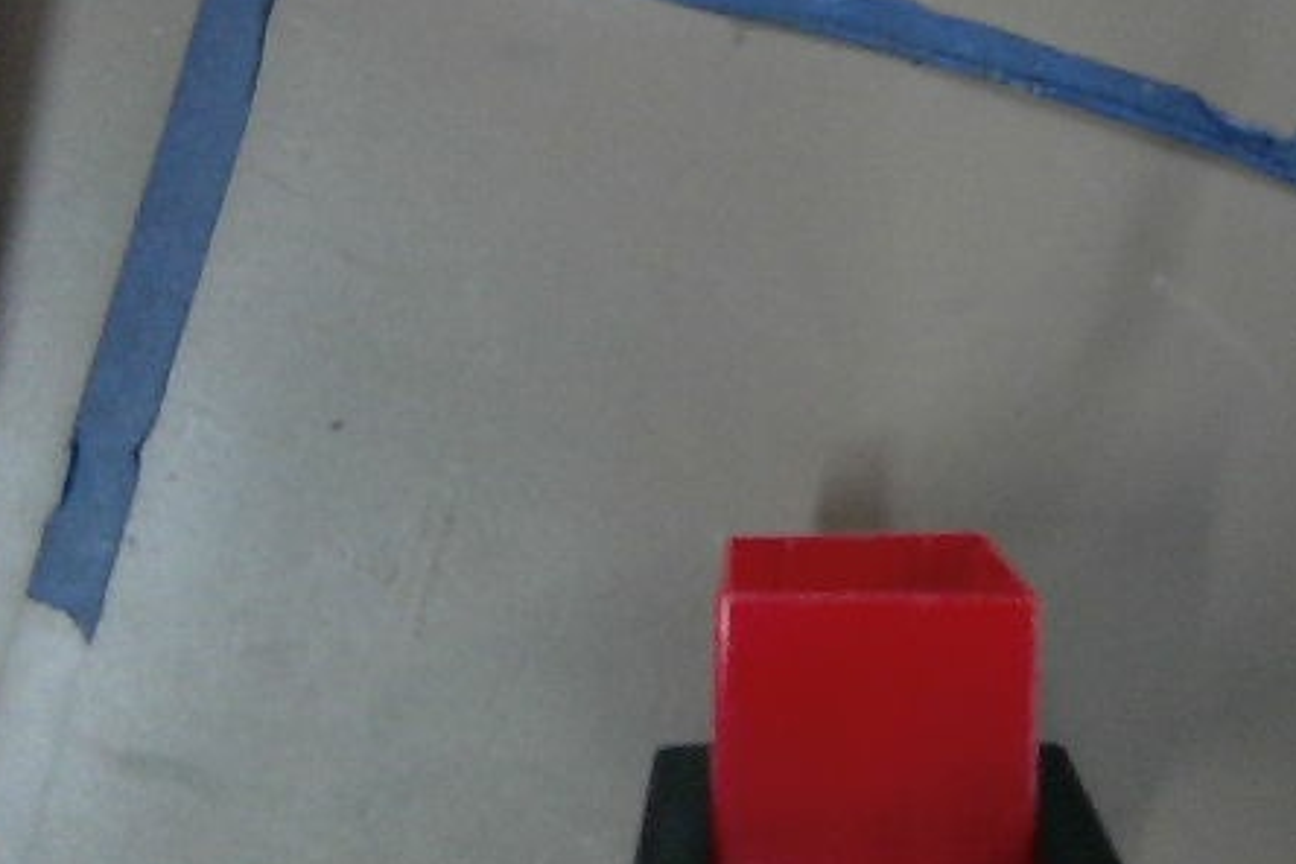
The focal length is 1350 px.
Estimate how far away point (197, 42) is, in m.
0.17
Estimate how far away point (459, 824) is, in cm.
17.7
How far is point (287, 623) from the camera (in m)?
0.18
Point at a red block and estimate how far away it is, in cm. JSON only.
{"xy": [880, 655], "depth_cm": 12.7}
